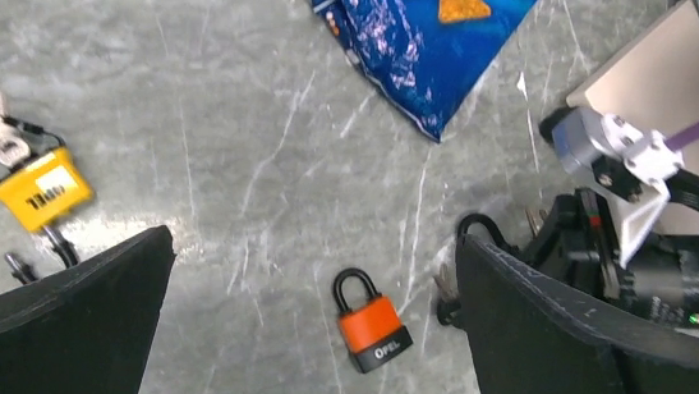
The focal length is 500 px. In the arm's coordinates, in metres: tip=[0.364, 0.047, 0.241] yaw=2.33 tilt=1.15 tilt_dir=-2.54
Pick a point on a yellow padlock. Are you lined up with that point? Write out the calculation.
Yellow padlock: pixel (44, 188)
Where the gripper would land if it went straight down: (226, 277)
Gap right in the picture ≈ -0.118 m
Gap up in the picture ≈ 0.049 m
Picture right, in the arm's axes = (cos(yaw), sin(yaw)) = (cos(2.33), sin(2.33)) = (-0.688, 0.725)
Picture up, in the arm's axes = (-sin(yaw), cos(yaw)) = (-0.725, -0.688)
Move = gap right * picture right + gap up * picture up = -0.118 * (-0.688, 0.725) + 0.049 * (-0.725, -0.688) = (0.046, -0.119) m
New position = tip + move = (0.364, 0.047) + (0.046, -0.119) = (0.410, -0.072) m
Length of the move = sqrt(0.046^2 + (-0.119)^2) = 0.128 m
Lined up (within 0.02 m)? 0.128 >= 0.02, so no
